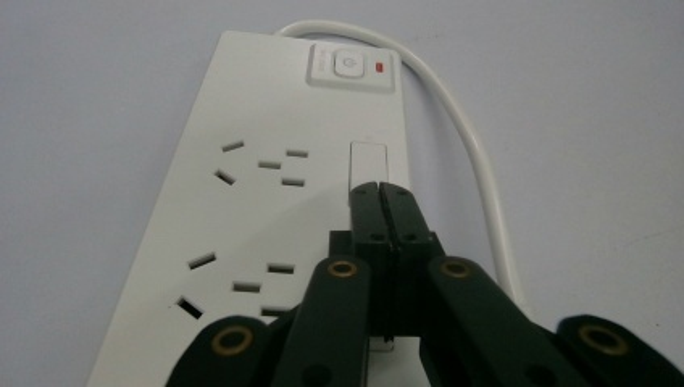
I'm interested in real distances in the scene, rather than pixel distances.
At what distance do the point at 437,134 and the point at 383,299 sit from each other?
0.386 feet

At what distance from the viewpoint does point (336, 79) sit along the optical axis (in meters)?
0.15

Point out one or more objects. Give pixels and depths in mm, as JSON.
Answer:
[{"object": "red light", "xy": [379, 68], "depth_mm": 157}, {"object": "small rectangular panel", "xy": [370, 160], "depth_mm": 130}, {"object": "strip", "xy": [242, 210], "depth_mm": 114}]

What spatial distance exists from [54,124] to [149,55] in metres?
0.06

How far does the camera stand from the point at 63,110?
159mm

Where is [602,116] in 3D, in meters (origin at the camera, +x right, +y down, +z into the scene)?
(0.147, -0.043, 0.196)

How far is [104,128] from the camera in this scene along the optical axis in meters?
0.16

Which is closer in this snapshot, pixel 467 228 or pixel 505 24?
pixel 467 228

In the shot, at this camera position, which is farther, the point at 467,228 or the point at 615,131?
the point at 615,131

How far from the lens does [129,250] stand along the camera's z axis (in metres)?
0.13

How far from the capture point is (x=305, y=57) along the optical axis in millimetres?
158

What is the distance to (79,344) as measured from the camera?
110 mm

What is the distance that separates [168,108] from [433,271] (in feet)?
0.49

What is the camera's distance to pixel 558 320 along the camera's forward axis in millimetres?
130

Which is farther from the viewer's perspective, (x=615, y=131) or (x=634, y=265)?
(x=615, y=131)

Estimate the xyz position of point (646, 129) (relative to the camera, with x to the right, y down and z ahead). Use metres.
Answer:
(0.169, -0.036, 0.194)

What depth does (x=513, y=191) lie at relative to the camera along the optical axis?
0.16 meters

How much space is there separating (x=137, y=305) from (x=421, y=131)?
139 millimetres
